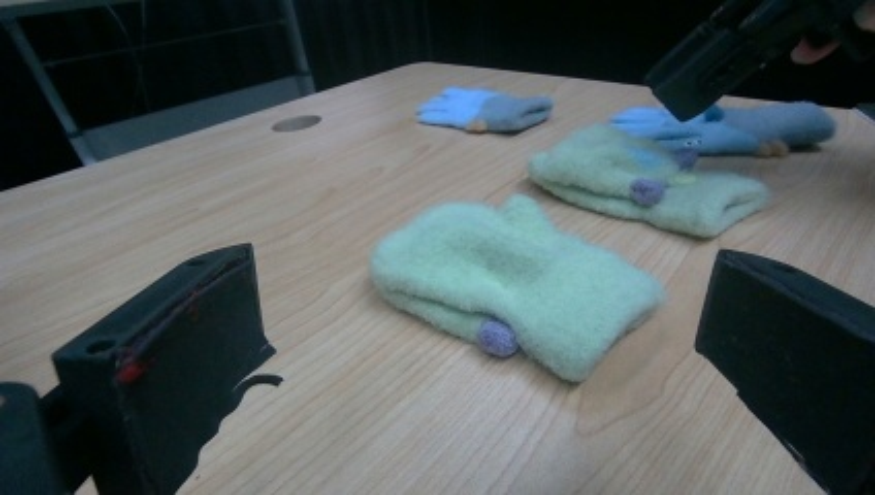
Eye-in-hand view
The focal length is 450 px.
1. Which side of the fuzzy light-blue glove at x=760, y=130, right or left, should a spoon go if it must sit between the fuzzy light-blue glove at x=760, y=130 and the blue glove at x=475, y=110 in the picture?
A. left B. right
A
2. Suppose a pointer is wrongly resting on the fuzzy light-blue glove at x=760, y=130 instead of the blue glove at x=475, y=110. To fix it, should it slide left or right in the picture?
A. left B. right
A
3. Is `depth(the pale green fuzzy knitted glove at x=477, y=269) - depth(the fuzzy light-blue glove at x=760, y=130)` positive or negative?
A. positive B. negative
B
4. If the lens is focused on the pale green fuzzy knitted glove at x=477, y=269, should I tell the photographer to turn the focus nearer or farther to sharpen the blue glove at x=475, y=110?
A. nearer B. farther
B
